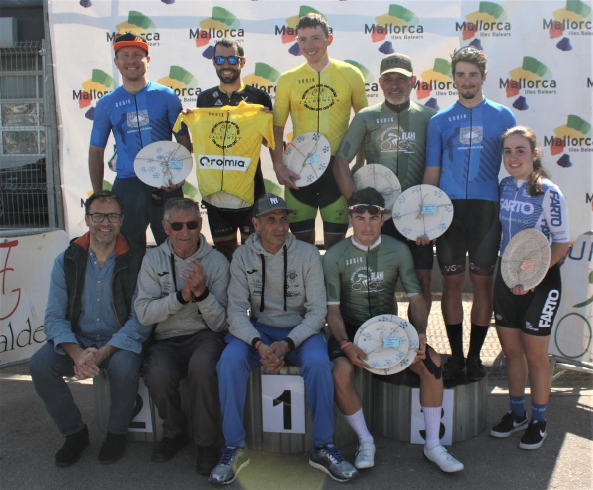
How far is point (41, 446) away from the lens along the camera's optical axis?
10.9 feet

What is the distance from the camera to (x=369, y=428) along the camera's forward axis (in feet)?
11.2

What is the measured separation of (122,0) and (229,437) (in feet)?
15.7

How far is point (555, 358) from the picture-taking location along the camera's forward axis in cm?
406

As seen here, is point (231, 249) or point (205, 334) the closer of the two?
point (205, 334)

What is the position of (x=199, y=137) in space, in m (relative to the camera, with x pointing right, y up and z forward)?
(-0.66, 0.74, 3.83)

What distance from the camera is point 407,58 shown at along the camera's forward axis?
3.65 m

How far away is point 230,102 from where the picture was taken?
13.0 ft

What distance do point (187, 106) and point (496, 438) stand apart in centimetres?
443

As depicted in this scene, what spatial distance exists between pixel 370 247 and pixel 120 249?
1.52 m

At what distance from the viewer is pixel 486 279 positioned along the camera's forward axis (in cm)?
357

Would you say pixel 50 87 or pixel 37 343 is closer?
pixel 37 343

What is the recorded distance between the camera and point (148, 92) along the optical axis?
13.3 feet

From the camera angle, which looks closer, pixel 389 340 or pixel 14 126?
pixel 389 340

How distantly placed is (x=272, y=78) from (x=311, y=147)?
2.30 metres

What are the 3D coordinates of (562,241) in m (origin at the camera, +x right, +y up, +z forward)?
(1.46, 0.02, 3.09)

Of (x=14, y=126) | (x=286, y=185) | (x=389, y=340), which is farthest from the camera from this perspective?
(x=14, y=126)

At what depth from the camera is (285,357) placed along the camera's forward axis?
3215 mm

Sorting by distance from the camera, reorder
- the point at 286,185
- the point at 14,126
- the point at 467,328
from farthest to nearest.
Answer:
the point at 14,126 > the point at 467,328 > the point at 286,185

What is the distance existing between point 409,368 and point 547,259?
98cm

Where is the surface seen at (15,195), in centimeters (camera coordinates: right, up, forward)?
(-327, 57, 652)

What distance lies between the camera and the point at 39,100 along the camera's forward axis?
21.7 feet

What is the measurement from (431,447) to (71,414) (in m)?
2.02
